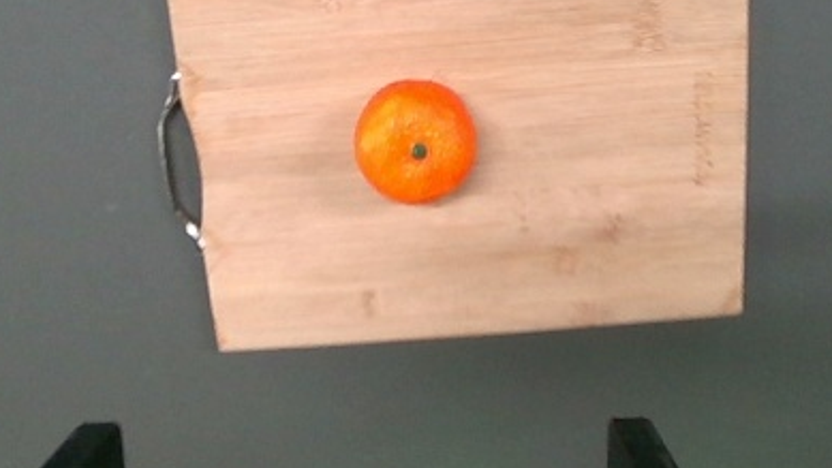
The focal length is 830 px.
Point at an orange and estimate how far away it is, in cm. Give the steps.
Pixel: (411, 135)
Edges: (353, 141), (475, 141)
Size in pixels = 475 − 353 = 122 px
Actual size ≈ 6.5 cm
Depth = focal length × actual size ÷ size in pixels = 830 × 6.5 ÷ 122 = 44.2 cm
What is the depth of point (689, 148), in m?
0.494
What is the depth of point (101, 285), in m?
0.522
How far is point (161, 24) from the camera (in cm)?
48.6
